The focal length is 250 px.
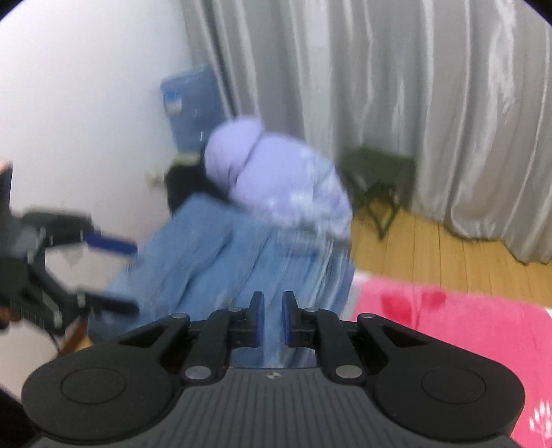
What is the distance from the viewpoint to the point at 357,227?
3.874 ft

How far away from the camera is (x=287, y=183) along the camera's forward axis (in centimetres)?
69.1

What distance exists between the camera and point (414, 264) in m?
0.970

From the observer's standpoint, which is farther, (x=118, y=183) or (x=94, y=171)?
(x=118, y=183)

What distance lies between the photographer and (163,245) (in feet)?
0.836

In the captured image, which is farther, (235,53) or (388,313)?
(235,53)

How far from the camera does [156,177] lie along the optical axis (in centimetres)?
121.8

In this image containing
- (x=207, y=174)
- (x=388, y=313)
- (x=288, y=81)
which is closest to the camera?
(x=388, y=313)

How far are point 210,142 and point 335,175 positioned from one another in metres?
0.424

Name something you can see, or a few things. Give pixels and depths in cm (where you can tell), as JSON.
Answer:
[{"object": "wooden floor", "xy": [431, 241], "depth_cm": 105.2}, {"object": "blue water jug", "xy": [190, 107]}]

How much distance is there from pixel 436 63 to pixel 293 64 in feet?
1.957

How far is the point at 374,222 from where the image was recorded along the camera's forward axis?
1.136 metres

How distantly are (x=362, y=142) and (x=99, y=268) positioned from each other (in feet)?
4.642

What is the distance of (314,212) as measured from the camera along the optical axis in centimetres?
71.2

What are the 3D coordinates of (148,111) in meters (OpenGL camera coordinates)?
(-0.608, 0.545, -1.034)

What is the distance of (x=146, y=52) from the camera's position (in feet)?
2.859

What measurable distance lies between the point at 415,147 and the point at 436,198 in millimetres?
270

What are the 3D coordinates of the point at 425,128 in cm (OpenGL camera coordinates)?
(63.2, 41.2, -90.4)
